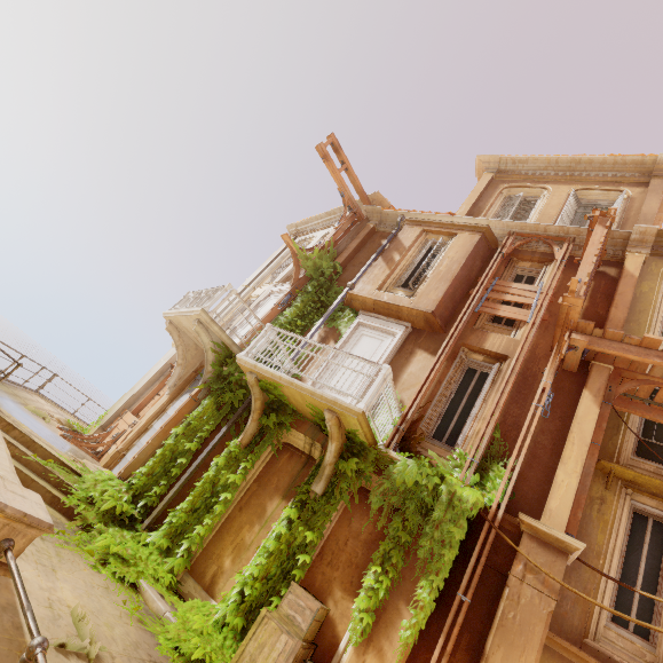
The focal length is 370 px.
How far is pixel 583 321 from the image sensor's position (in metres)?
7.63

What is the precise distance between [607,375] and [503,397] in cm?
215

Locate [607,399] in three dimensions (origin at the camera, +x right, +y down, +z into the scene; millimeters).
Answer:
(5769, 1416, 7570)

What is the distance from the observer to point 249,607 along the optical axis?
642 cm

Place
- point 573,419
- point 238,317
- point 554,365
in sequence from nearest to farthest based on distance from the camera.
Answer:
point 573,419
point 554,365
point 238,317

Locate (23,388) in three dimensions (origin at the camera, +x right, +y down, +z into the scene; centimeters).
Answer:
(-1163, 217, 1390)

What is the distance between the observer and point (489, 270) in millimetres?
10756

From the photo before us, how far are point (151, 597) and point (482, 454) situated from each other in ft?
21.8

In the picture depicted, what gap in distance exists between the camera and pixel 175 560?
24.2 ft

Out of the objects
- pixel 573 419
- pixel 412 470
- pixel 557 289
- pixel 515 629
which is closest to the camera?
pixel 515 629

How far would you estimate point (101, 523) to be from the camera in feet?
24.6

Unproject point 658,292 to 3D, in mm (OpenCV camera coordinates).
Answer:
(9771, -1152, 10869)

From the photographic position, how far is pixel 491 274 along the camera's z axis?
34.7 ft

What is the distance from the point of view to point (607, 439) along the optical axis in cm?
858

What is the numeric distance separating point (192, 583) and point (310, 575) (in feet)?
8.23

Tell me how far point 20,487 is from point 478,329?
9491 millimetres

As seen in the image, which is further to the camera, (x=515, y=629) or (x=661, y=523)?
(x=661, y=523)

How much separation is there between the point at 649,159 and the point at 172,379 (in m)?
16.9

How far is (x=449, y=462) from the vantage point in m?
7.55

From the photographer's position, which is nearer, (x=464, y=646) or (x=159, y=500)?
(x=464, y=646)

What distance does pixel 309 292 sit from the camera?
1228 cm

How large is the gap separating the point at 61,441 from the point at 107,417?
326 cm
